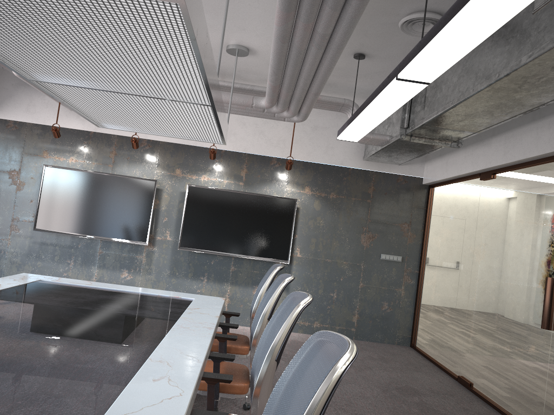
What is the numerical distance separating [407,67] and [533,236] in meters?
2.65

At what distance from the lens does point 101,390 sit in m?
1.87

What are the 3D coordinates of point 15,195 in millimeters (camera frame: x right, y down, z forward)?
(-3771, -175, 6916)

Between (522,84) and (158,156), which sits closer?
(522,84)

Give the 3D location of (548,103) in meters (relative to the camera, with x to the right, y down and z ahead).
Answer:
(2.05, -0.79, 3.62)

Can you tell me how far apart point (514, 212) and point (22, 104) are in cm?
664

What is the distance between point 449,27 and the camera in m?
2.14

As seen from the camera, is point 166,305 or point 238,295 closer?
point 166,305

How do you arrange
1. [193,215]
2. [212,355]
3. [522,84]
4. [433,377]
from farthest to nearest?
[193,215]
[433,377]
[522,84]
[212,355]

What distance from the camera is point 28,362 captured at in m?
2.07

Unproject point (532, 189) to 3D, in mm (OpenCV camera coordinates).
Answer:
(2442, -168, 4582)

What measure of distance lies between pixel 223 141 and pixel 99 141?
2.90m

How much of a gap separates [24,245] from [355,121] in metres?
5.31

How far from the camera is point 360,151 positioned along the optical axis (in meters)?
7.23

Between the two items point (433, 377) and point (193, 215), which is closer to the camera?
point (433, 377)

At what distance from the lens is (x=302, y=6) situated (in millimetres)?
2897

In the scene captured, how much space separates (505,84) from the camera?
3354mm

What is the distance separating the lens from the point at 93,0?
2024mm

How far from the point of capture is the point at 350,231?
7.17 meters

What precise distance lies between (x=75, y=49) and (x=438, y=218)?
5.43m

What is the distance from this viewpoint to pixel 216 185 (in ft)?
23.2

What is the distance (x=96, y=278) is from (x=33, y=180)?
5.53 feet

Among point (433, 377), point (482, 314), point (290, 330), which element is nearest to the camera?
point (290, 330)
